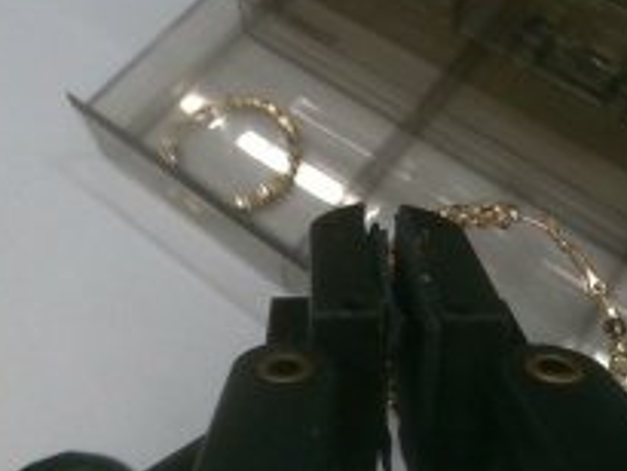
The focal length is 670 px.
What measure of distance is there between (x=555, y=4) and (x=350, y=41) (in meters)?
0.089

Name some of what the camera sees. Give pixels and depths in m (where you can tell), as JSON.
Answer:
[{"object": "gold chain", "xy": [594, 285]}, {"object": "open bottom drawer", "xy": [169, 175], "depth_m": 0.178}, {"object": "gold ring", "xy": [230, 148]}]

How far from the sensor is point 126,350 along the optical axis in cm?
18.5

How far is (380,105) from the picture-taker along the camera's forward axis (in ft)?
0.720

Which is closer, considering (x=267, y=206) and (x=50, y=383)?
(x=50, y=383)

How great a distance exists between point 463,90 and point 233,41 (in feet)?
0.266

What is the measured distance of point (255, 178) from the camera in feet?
0.684

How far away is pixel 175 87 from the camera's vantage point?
22.4 centimetres

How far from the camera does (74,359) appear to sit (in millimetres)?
184

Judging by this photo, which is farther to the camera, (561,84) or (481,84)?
(481,84)

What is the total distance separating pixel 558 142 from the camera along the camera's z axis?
0.210 metres

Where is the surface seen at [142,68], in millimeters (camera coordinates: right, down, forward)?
(-52, -51, 203)

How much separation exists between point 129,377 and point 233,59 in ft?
0.371

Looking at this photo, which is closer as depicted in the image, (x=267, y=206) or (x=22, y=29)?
(x=267, y=206)

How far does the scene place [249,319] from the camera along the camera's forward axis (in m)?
0.188

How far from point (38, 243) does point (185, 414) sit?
0.071 m

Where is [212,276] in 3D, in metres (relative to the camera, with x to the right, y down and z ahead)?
(-0.029, 0.012, 0.194)

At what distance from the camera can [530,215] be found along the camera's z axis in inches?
7.81
